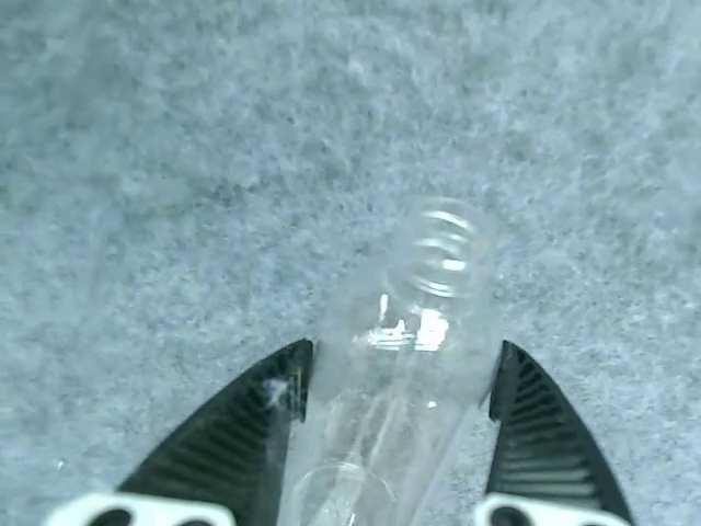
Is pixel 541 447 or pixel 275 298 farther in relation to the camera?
pixel 275 298

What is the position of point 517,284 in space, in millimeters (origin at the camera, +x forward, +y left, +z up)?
(145, -46, -6)

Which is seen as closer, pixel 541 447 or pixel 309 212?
pixel 541 447

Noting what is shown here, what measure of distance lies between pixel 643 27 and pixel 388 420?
0.125m

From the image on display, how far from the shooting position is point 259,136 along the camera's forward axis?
0.131 m

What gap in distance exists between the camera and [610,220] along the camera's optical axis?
13.8 centimetres

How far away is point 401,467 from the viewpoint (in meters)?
0.156

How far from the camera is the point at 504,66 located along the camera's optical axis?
0.408 feet

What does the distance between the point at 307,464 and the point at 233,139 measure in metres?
0.101

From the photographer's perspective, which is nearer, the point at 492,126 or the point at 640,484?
the point at 492,126

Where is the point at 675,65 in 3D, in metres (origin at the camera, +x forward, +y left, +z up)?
(0.124, -0.078, 0.050)

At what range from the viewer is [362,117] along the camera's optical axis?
129 mm

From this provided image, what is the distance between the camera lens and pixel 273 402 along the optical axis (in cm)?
10.3

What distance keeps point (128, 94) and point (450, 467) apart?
14.5cm

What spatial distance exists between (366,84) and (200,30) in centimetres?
4.3

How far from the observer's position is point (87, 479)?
174 mm

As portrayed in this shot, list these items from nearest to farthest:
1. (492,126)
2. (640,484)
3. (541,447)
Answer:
1. (541,447)
2. (492,126)
3. (640,484)

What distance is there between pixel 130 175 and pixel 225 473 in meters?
0.088

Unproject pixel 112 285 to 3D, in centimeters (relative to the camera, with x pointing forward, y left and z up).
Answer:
(14.7, 7.4, -0.6)

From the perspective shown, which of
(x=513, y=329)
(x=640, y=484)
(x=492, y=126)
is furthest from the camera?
(x=640, y=484)

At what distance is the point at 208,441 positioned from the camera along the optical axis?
0.089 meters

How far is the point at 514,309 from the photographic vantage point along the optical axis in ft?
0.487

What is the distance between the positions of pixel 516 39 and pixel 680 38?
0.041 m
